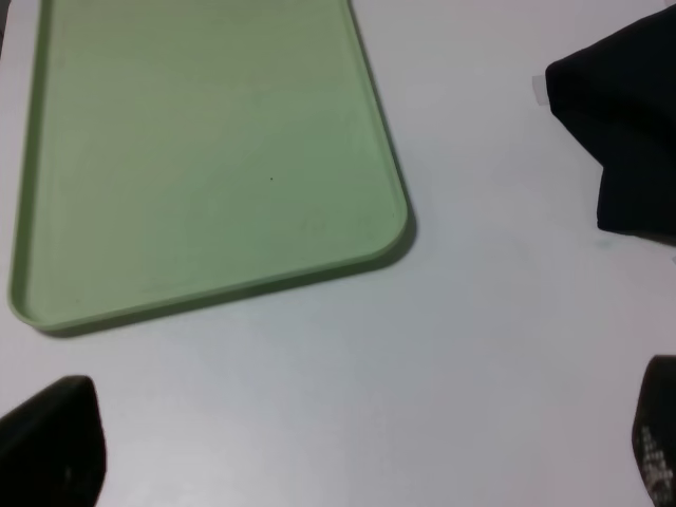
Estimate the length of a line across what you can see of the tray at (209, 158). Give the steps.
Physical size ≈ 26.4 cm
Edges: (24, 165), (394, 165)
Size in pixels = 394 - 24 = 370 px
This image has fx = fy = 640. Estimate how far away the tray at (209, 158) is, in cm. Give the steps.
Depth = focal length × physical size / size in pixels = 640 × 26.4 / 370 = 45.7 cm
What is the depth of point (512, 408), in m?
0.350
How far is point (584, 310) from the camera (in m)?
0.373
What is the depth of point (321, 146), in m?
0.456
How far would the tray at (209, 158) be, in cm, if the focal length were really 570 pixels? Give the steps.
Depth = focal length × physical size / size in pixels = 570 × 26.4 / 370 = 40.7 cm
